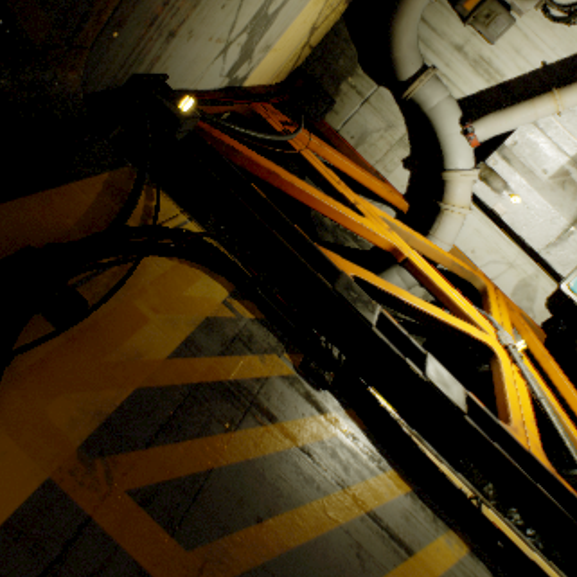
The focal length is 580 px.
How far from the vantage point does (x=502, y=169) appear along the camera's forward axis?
8.44 metres

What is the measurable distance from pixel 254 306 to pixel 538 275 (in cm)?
698

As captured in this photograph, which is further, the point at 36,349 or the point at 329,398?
the point at 329,398

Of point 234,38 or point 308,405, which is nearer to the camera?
point 308,405

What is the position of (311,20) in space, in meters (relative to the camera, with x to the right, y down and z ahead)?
(0.30, -3.62, 7.45)

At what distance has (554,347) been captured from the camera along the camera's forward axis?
935cm

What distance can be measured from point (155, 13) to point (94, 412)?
296cm

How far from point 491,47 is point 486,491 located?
20.3 feet

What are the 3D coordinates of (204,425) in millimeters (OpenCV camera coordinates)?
(-393, 617, 2705)

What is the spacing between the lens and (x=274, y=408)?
3.15 meters

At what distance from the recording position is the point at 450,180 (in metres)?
8.40

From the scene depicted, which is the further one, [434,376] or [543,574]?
[434,376]

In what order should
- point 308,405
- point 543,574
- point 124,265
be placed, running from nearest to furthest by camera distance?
1. point 124,265
2. point 308,405
3. point 543,574

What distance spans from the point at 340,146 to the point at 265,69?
6.99 feet

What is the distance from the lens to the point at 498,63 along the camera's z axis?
8.32m

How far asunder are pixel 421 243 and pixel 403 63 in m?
2.60

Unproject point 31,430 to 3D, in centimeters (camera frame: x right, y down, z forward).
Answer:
(-92, 50, 209)

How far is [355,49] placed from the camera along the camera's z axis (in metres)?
8.75

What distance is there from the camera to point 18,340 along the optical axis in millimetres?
2299

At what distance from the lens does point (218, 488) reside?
252 cm

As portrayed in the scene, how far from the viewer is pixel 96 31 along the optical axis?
353 centimetres

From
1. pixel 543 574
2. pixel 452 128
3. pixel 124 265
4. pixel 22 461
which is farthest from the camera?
pixel 452 128

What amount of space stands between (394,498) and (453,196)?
5961 mm
